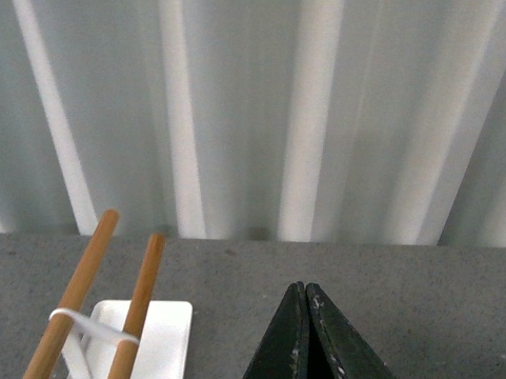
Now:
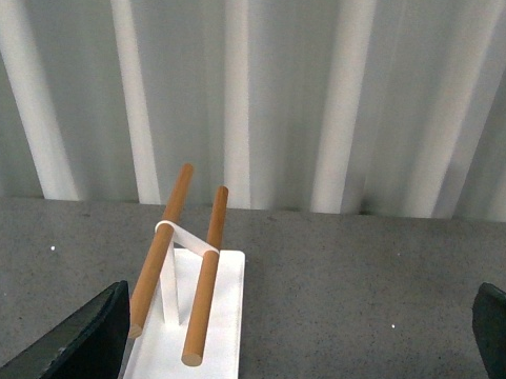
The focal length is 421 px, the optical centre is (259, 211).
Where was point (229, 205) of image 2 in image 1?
[182, 236]
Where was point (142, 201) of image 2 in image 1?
[82, 232]
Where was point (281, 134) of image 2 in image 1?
[238, 155]
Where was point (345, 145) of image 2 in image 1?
[313, 168]
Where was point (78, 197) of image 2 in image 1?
[4, 229]
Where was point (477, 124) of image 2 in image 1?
[468, 142]
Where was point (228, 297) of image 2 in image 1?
[167, 371]
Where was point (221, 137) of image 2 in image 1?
[168, 158]
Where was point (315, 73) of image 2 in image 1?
[275, 83]
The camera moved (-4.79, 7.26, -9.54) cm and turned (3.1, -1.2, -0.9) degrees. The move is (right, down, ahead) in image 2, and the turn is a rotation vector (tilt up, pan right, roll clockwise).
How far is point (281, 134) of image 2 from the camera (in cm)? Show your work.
In image 1: (238, 155)
Lens distortion: small
With the camera's turn undone = (238, 155) rotated by (-3.1, 1.2, 0.9) degrees = (248, 178)
Disparity in y = 178 - 134 = 44 px
Pixels from centre = 178 - 211 = -33 px
Depth = (focal length * move down - pixels from centre * move ahead) / disparity = (421 * 7.26 - (-33) * (-9.54)) / 44 = (3056.46 - 314.82) / 44 = 2741.64 / 44 = 62.3 cm
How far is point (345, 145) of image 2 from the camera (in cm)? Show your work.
In image 1: (313, 168)
Lens distortion: small
With the camera's turn undone = (313, 168) rotated by (-3.1, 1.2, 0.9) degrees = (322, 192)
Disparity in y = 192 - 145 = 47 px
Pixels from centre = 192 - 211 = -19 px
Depth = (focal length * move down - pixels from centre * move ahead) / disparity = (421 * 7.26 - (-19) * (-9.54)) / 47 = (3056.46 - 181.26) / 47 = 2875.2 / 47 = 61.2 cm
